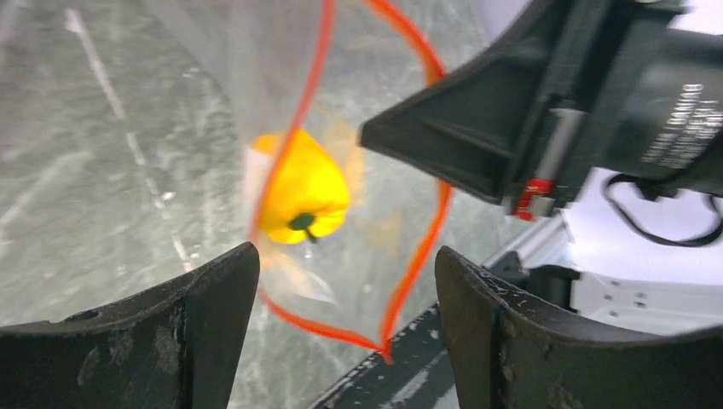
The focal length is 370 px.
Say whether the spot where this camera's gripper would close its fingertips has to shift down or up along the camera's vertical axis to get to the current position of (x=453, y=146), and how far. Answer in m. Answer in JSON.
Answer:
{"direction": "up", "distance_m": 0.046}

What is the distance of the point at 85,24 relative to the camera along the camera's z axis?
0.32m

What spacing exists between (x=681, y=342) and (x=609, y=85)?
0.355 feet

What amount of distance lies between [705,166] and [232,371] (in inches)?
7.16

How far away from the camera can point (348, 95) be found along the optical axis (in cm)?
47.0

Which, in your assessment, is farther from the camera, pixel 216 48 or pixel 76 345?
pixel 216 48

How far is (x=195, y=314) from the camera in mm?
93

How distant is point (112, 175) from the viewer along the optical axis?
1.029ft

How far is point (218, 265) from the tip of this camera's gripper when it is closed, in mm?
52

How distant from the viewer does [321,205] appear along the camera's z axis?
0.830 feet

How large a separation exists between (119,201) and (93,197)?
19 millimetres

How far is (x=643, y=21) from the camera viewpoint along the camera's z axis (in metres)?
0.11

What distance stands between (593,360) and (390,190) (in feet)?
1.46

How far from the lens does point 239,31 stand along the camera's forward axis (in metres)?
0.40

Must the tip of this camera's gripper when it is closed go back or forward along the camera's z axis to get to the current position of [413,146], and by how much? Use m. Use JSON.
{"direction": "forward", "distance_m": 0.033}

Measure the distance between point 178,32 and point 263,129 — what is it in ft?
0.40

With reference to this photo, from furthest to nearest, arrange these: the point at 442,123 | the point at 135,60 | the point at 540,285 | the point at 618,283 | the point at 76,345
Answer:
1. the point at 540,285
2. the point at 618,283
3. the point at 135,60
4. the point at 442,123
5. the point at 76,345

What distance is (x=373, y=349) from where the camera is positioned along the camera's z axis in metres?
0.44

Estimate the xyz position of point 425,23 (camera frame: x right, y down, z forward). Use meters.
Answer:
(0.101, -0.288, 0.575)

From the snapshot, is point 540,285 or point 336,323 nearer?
point 336,323

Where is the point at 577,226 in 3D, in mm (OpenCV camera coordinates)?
(432, 39, 728)

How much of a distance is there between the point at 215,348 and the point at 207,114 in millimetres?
313

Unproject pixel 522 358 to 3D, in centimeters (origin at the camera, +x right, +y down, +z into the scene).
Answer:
(3.1, 2.9, 7.0)

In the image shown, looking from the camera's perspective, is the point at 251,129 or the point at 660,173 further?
the point at 251,129

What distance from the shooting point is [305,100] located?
1.420ft

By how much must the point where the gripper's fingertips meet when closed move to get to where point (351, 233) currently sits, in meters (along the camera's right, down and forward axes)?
(-0.005, 0.014, 0.297)

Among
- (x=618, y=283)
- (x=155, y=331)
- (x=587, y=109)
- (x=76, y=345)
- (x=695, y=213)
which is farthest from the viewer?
(x=695, y=213)
